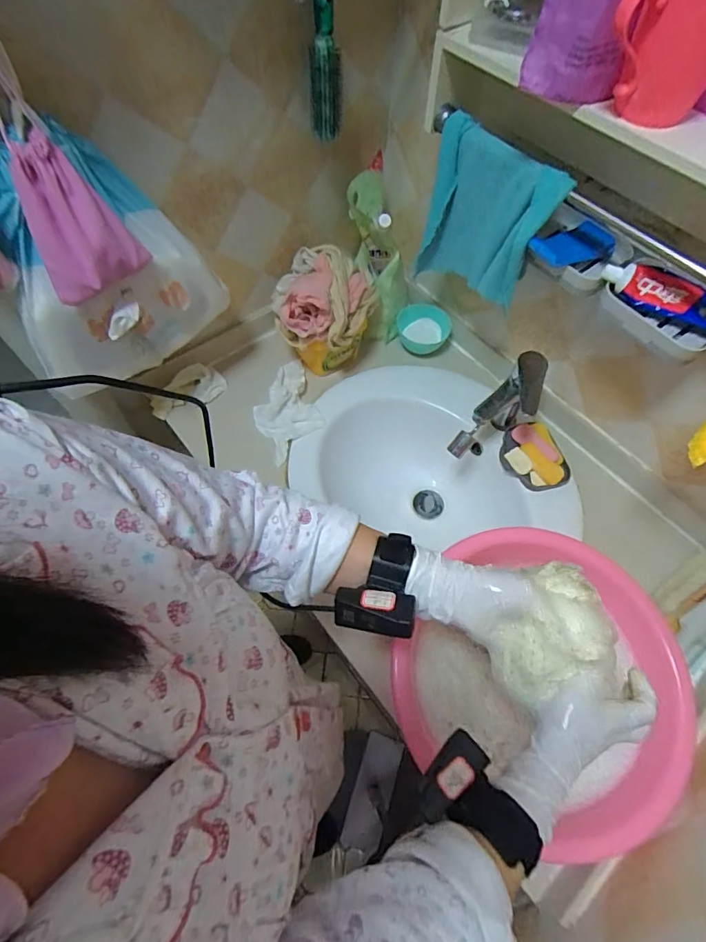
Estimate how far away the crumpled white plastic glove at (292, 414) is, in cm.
81.4
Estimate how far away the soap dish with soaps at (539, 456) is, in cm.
76.1
